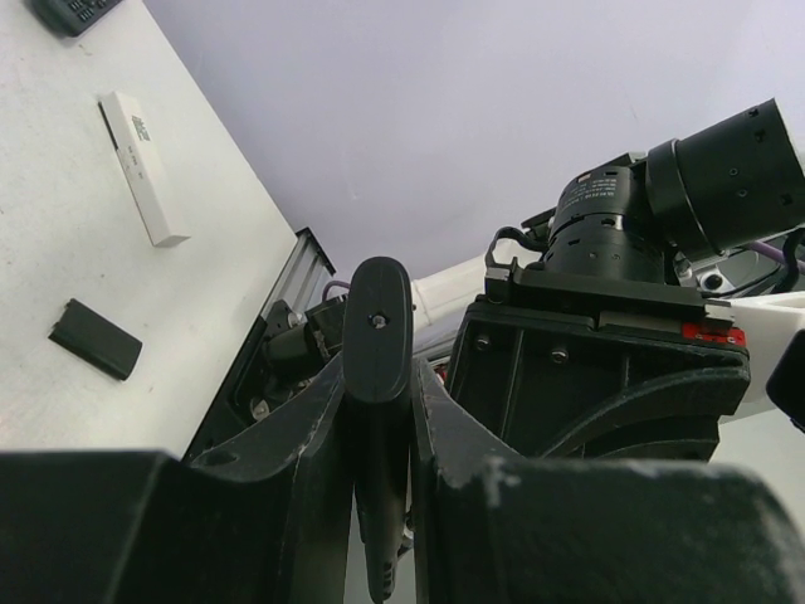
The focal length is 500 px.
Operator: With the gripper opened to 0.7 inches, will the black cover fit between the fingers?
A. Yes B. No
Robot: B. No
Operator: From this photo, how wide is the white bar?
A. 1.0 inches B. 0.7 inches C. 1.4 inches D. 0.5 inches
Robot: C. 1.4 inches
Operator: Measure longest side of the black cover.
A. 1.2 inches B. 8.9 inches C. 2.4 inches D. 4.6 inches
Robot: C. 2.4 inches
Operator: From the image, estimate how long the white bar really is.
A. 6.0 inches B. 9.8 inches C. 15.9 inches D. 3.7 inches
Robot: A. 6.0 inches
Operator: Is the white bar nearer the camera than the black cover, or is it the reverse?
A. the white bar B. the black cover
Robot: B. the black cover
